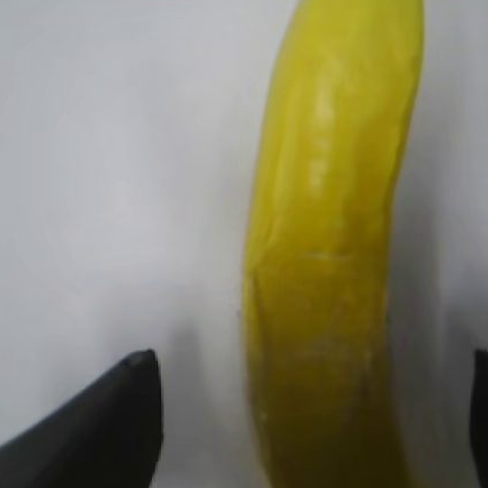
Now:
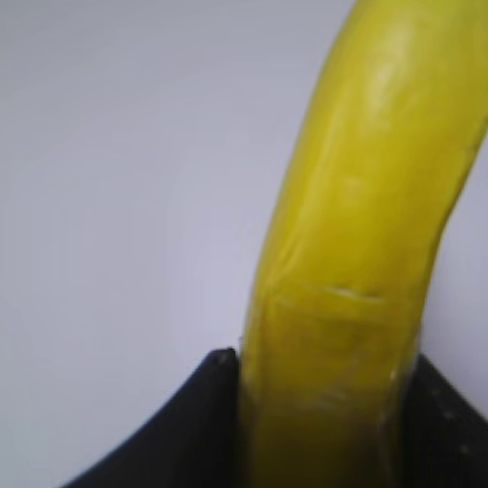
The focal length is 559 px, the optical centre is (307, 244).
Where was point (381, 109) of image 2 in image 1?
moved
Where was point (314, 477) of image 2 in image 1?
moved
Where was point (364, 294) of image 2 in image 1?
moved
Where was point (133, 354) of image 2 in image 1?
out of view
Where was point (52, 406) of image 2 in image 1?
out of view
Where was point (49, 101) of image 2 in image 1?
out of view
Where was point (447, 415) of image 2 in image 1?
on the gripper
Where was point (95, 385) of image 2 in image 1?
out of view
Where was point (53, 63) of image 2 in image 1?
out of view
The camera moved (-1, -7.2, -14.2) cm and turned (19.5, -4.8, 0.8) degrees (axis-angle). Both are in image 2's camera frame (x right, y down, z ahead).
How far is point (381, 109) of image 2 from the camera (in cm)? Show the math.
Match in image 1: it moved, so can't triangulate
Depth ≈ 8.6 cm
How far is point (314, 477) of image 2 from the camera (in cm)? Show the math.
Match in image 1: it moved, so can't triangulate
Depth ≈ 9.5 cm
